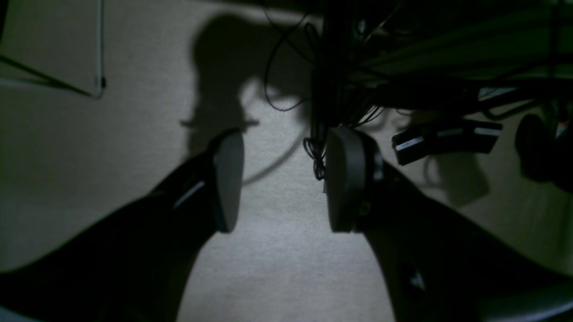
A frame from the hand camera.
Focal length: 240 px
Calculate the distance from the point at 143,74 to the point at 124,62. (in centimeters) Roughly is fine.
2 centimeters
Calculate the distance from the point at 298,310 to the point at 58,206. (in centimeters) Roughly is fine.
32 centimeters
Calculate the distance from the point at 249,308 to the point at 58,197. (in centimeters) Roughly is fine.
26 centimeters
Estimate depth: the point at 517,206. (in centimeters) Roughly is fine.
30 centimeters
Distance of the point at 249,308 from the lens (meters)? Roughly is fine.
0.32 meters
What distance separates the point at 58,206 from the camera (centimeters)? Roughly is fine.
27 centimeters
